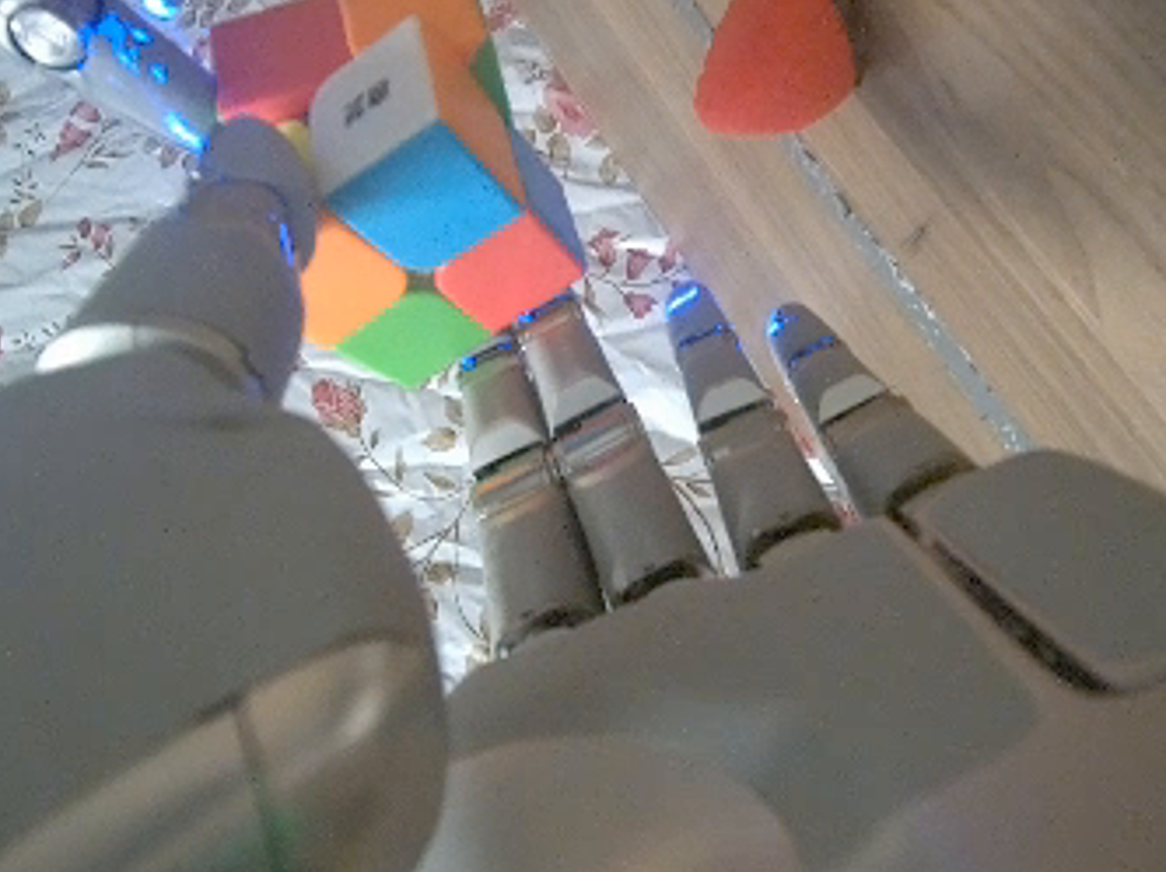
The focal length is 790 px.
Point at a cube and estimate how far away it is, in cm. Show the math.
Location: (411, 134)
Edge pixels: (350, 63), (472, 246)
Size in the image = √((472 − 350)² + (246 − 63)²) = 220 px
Actual size ≈ 3.5 cm
Depth = focal length × actual size / size in the image = 790 × 3.5 / 220 = 12.6 cm
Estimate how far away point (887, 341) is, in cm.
31.8
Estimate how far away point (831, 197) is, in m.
0.292
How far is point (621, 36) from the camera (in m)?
0.413
